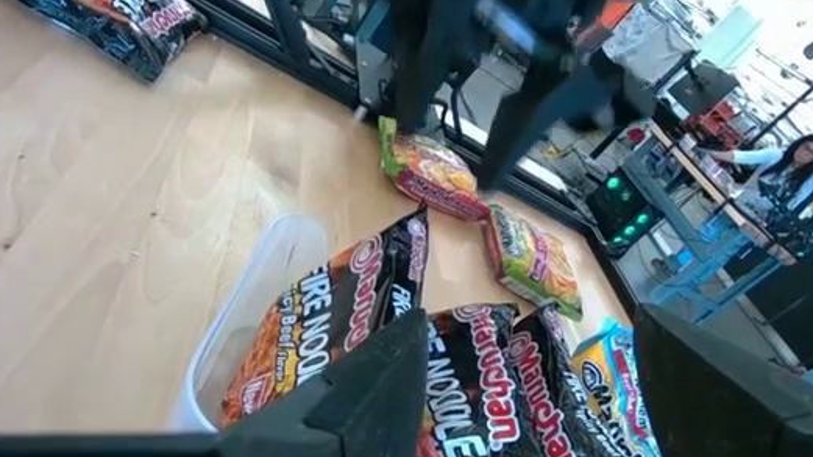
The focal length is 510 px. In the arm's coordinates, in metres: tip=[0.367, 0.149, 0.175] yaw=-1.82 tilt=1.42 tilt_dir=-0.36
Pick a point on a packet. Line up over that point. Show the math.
Packet: at (355, 294)
Spot straight below the gripper: below the picture
Gap right in the picture ≈ -0.014 m
Gap up in the picture ≈ 0.108 m
Picture right, in the arm's axes = (cos(yaw), sin(yaw)) = (cos(-1.82), sin(-1.82)) = (-0.247, -0.969)
Picture up, in the arm's axes = (-sin(yaw), cos(yaw)) = (0.969, -0.247)
Move = gap right × picture right + gap up × picture up = -0.014 × (-0.247, -0.969) + 0.108 × (0.969, -0.247) = (0.108, -0.013) m
Goal = tip + move = (0.367, 0.149) + (0.108, -0.013) = (0.475, 0.136) m
Distance to move = √(0.108² + (-0.013)²) = 0.109 m
Already lined up (within 0.02 m)? 0.109 ≥ 0.02, so no
